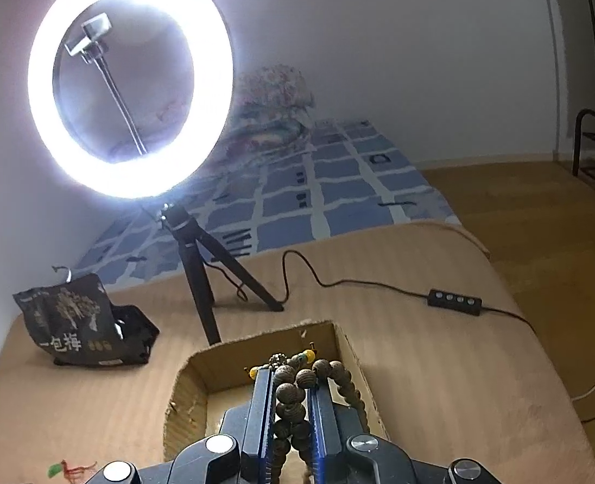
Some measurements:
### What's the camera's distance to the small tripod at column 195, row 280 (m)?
about 0.370 m

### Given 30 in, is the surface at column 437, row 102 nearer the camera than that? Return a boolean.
false

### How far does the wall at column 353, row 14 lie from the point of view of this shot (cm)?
about 122.2 cm

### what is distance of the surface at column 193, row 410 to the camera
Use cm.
about 29.2 cm

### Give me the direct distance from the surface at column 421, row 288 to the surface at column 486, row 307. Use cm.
about 9.4 cm

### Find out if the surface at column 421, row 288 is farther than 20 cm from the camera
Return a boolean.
true

